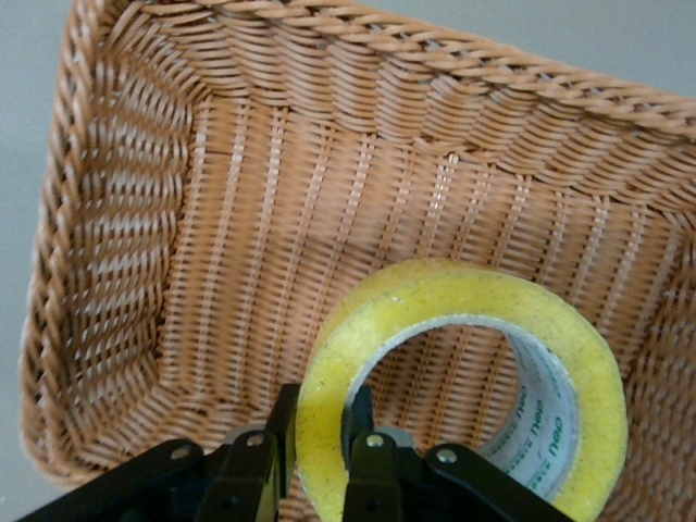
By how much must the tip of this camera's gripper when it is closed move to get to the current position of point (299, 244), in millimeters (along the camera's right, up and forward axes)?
(-19, 74, 73)

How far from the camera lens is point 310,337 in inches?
9.69

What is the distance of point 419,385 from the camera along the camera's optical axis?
249 mm

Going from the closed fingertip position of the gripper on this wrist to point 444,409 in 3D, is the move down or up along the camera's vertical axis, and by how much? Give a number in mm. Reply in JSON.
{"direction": "down", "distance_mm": 24}

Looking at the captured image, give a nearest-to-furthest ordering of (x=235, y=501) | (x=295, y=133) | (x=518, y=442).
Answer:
(x=235, y=501) → (x=518, y=442) → (x=295, y=133)

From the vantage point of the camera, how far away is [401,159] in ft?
0.753

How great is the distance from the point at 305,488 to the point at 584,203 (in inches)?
7.91

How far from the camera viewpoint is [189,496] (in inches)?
4.17

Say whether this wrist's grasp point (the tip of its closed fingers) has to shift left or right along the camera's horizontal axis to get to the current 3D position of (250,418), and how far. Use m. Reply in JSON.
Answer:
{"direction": "left", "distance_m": 0.050}

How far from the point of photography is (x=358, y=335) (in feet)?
0.442

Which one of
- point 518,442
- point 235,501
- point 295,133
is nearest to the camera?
point 235,501

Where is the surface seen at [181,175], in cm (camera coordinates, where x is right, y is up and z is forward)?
(-9.3, 4.9, 22.9)

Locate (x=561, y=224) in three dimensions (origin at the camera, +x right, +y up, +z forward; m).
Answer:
(0.116, 0.023, 0.232)

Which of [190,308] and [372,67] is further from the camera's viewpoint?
[190,308]

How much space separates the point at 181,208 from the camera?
0.235 metres

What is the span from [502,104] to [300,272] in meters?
0.133

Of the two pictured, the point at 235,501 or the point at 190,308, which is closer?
the point at 235,501

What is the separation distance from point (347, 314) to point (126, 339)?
0.155m

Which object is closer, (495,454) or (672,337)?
(495,454)

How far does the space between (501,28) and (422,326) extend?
17.9 cm

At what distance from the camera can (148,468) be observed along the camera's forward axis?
105 mm

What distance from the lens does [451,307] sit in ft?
0.442

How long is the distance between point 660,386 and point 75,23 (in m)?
0.329

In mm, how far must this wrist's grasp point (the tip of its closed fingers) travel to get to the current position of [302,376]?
89

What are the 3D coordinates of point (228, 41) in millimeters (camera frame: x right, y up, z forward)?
(-55, 100, 187)

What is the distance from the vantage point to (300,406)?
0.451 feet

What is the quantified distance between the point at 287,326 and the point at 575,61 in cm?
21.6
